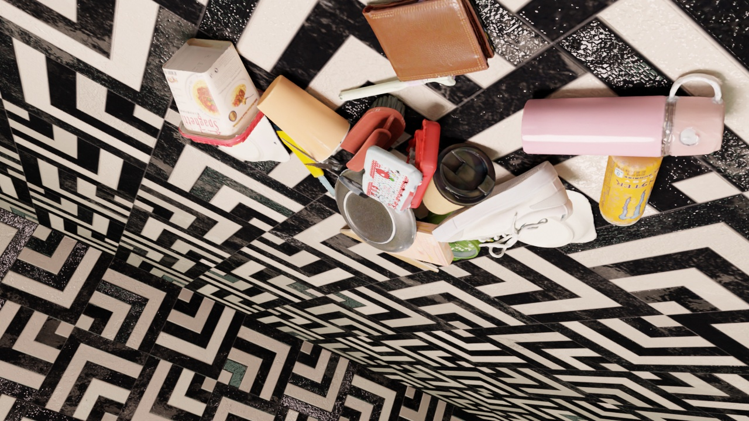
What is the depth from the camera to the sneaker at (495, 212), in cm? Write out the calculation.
Edge pixels: (437, 241), (556, 172)
Physical size parallel to the image plane: about 20.9 cm
Size in the image = sqrt((556 - 437)^2 + (241 - 172)^2) = 138 px
Focal length: about 540 px
Depth = focal length * physical size / size in the image = 540 * 20.9 / 138 = 81.8 cm
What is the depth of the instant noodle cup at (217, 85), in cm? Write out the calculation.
Edge pixels: (213, 39), (213, 145)
Physical size parallel to the image plane: about 15.2 cm
Size in the image = 145 - 39 = 106 px
Depth = focal length * physical size / size in the image = 540 * 15.2 / 106 = 77.4 cm
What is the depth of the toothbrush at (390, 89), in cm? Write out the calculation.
Edge pixels: (338, 95), (455, 78)
Physical size parallel to the image plane: about 15.3 cm
Size in the image = sqrt((455 - 338)^2 + (95 - 78)^2) = 118 px
Depth = focal length * physical size / size in the image = 540 * 15.3 / 118 = 70.0 cm
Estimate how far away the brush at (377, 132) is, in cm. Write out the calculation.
Edge pixels: (402, 101), (346, 167)
Physical size parallel to the image plane: about 12.4 cm
Size in the image = sqrt((402 - 346)^2 + (167 - 101)^2) = 87 px
Depth = focal length * physical size / size in the image = 540 * 12.4 / 87 = 77.0 cm
